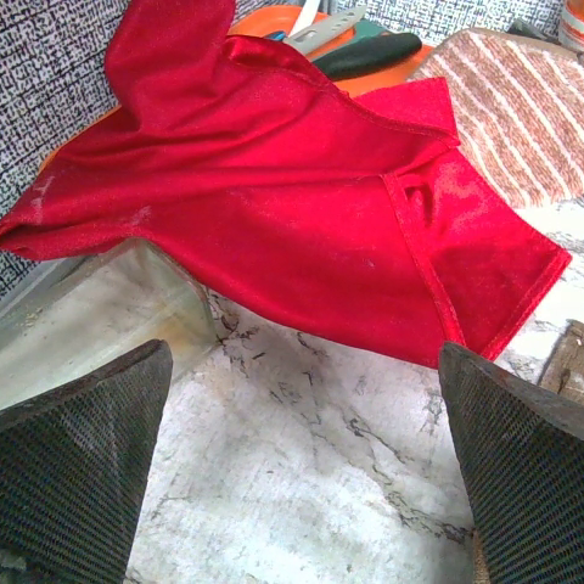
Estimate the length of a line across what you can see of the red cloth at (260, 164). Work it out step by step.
True span ≈ 30.7 cm
Edge pixels: (101, 121), (555, 244)
Span in the image = sqrt((555 - 101)^2 + (244 - 121)^2) = 470 px
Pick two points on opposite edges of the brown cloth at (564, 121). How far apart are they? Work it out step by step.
True span ≈ 9.5 cm
Edge pixels: (545, 203), (579, 65)
Span in the image = sqrt((579 - 545)^2 + (203 - 65)^2) = 142 px
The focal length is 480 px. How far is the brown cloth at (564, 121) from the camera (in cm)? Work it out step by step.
Distance from the camera = focal length * true span / span in the image = 480 * 9.5 / 142 = 32.1 cm
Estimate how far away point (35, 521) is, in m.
0.08
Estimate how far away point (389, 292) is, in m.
0.23
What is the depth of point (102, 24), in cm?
30.7
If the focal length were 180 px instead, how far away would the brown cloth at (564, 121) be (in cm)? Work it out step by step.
Distance from the camera = focal length * true span / span in the image = 180 * 9.5 / 142 = 12.0 cm
